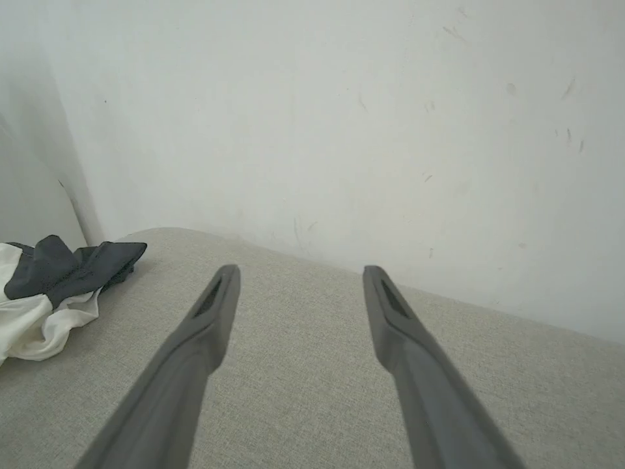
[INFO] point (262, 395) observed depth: 271 millimetres
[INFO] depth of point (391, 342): 84 millimetres
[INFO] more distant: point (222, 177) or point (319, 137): point (222, 177)
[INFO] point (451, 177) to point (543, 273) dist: 205 millimetres
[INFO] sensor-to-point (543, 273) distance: 492 millimetres
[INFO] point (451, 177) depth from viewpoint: 491 millimetres
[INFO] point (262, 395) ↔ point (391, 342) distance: 226 millimetres
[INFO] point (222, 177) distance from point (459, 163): 466 millimetres
